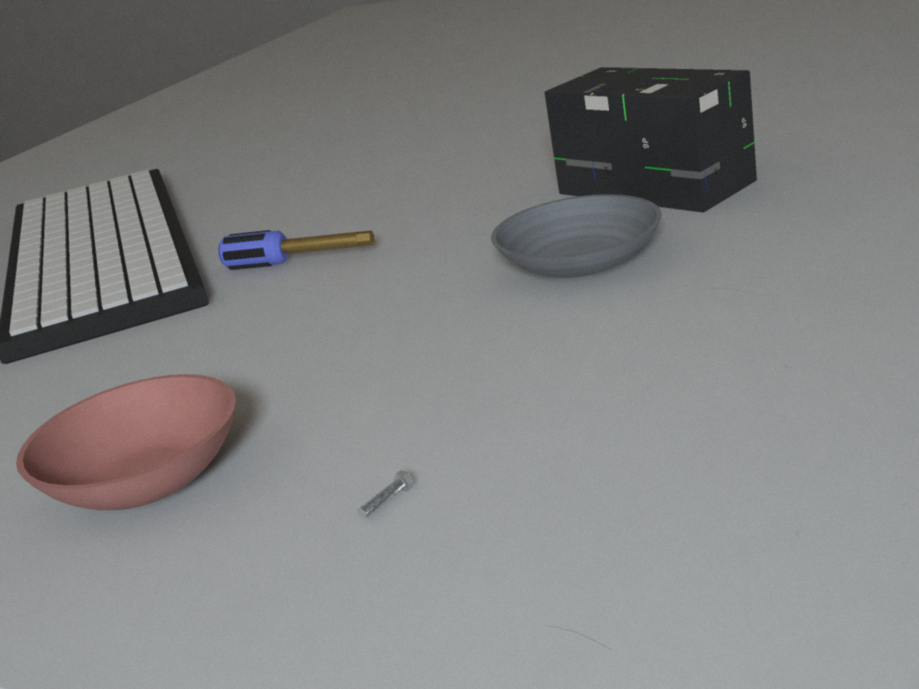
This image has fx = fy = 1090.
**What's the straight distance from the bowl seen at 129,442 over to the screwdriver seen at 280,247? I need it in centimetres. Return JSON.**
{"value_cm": 23.6}

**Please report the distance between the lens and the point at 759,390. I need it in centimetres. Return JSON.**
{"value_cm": 47.9}

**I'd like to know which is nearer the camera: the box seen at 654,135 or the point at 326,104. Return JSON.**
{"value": "box seen at 654,135"}

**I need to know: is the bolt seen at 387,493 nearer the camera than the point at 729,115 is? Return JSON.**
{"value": true}

